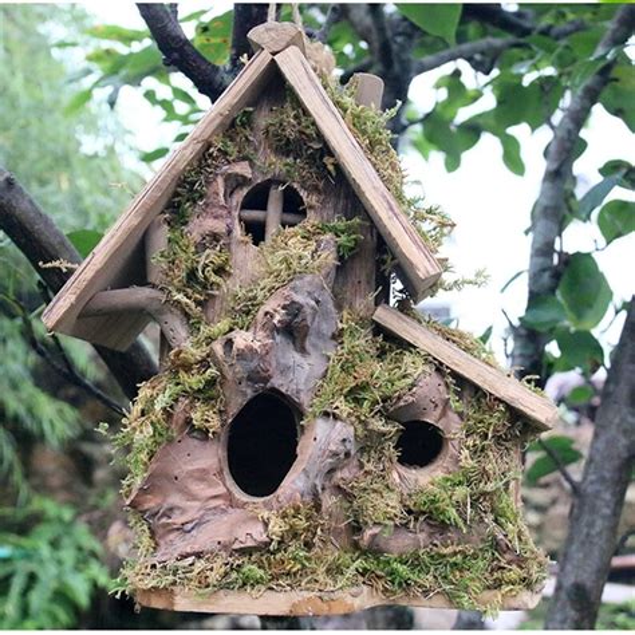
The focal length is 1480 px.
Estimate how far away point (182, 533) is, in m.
0.65
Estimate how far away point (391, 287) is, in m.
0.72
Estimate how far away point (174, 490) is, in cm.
65.6
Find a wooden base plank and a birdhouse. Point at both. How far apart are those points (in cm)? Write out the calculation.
Wooden base plank: at (307, 599), depth ≈ 62.8 cm
Birdhouse: at (302, 370), depth ≈ 66.5 cm
Offset in the image plane ≈ 9.6 cm
Depth offset = 66.5 - 62.8 = 3.7 cm
Distance = √(offset in the image plane² + depth offset²) = √(9.6² + 3.7²) = 10.3 cm
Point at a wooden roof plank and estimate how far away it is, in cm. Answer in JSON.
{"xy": [152, 204], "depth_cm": 68.6}
